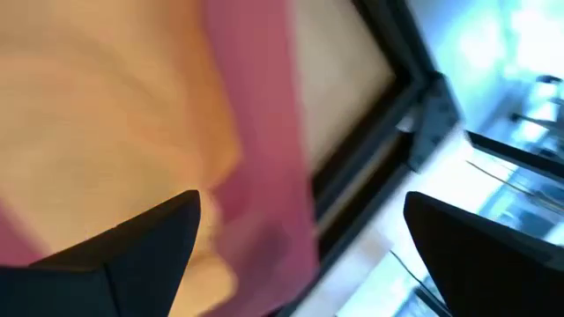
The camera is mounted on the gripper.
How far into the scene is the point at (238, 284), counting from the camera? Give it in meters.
It's about 0.222 m away.
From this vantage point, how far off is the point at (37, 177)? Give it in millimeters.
Estimated at 131 mm.
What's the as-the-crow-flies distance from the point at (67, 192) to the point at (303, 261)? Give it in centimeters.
It's about 17.6 cm.
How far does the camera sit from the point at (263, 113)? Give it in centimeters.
17.0 cm from the camera.
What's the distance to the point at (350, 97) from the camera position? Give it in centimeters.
19.4 cm.
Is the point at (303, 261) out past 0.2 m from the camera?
Yes
